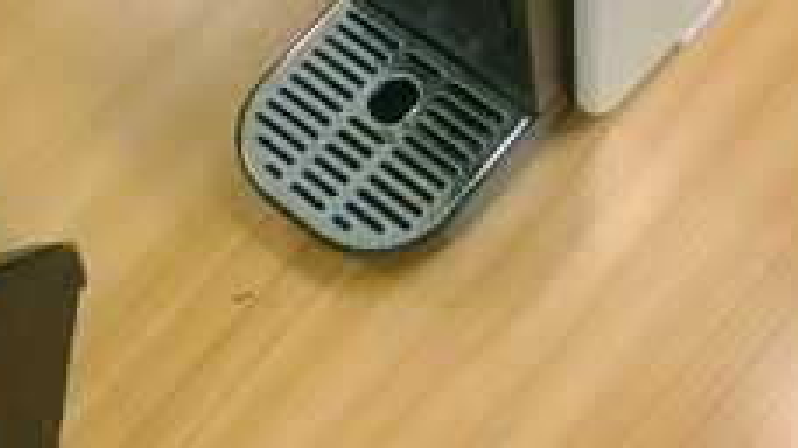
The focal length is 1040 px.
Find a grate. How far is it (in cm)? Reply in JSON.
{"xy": [372, 131], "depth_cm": 34.3}
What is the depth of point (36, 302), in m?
0.110
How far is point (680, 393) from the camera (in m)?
0.332
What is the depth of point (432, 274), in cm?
35.2
